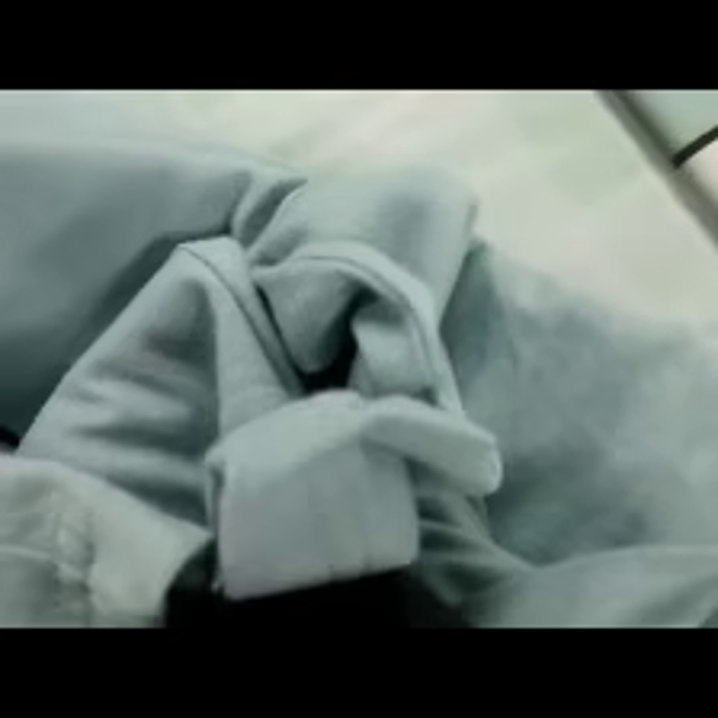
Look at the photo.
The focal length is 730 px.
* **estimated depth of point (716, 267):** 20.4 cm.
